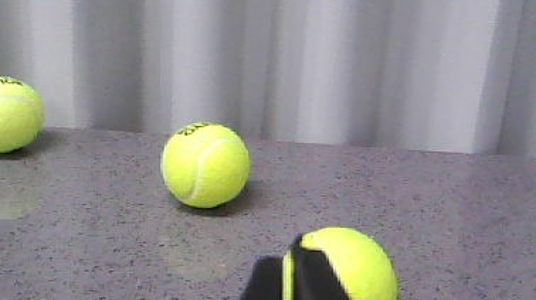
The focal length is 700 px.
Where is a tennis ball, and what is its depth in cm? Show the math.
Pixel: (206, 164)
Edge pixels: (162, 164), (250, 164)
Size in the image = 250 - 162 = 88 px
Real size ≈ 6.7 cm
Distance from the camera = focal length × real size / size in the image = 700 × 6.7 / 88 = 53.3 cm
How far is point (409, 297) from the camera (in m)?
0.451
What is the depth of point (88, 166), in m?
0.604
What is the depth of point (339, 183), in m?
0.609
